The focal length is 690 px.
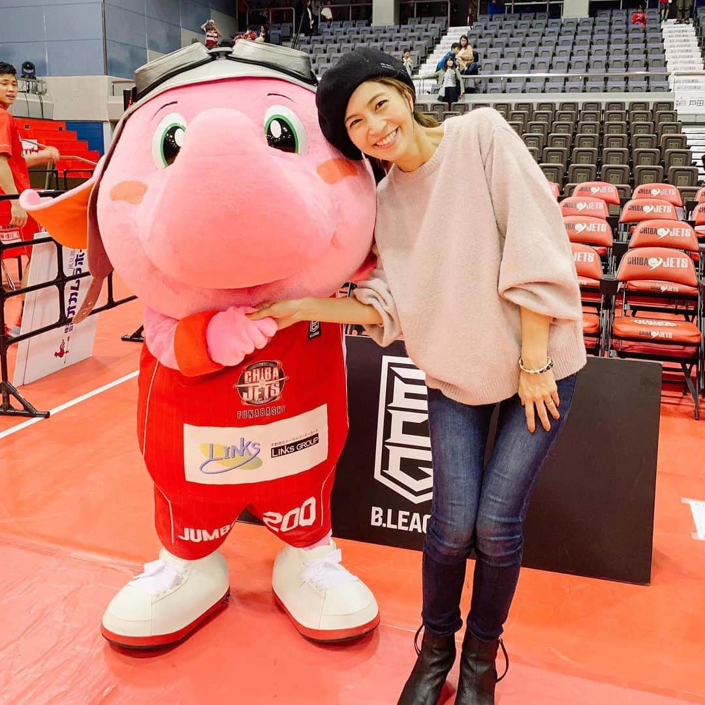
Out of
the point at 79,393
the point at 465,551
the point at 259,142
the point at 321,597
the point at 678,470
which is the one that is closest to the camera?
the point at 259,142

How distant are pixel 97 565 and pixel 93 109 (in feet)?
47.6

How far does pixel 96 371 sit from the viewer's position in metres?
4.43

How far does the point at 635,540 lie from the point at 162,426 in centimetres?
156

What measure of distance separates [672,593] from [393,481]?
3.15 feet

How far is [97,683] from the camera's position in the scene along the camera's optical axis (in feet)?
5.81

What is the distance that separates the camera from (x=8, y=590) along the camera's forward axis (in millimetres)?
2125

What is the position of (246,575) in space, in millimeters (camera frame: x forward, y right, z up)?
(2277, -352, -739)

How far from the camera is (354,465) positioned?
246 cm

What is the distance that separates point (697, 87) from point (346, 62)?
12491mm

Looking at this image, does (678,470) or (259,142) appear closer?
(259,142)

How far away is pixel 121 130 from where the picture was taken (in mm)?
1693

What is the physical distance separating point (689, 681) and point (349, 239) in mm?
1450

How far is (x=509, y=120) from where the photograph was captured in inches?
395

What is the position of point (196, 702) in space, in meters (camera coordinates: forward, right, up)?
(1.72, -0.39, -0.87)

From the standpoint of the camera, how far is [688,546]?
8.15 feet

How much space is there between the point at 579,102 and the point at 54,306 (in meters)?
10.6

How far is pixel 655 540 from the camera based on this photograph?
8.27 feet

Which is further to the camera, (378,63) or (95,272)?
(95,272)

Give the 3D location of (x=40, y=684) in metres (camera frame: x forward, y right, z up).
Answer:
(1.76, -0.80, -0.85)

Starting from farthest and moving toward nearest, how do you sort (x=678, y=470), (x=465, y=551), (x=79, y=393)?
(x=79, y=393) > (x=678, y=470) > (x=465, y=551)

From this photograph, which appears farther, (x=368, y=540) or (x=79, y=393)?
(x=79, y=393)

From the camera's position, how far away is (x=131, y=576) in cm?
223
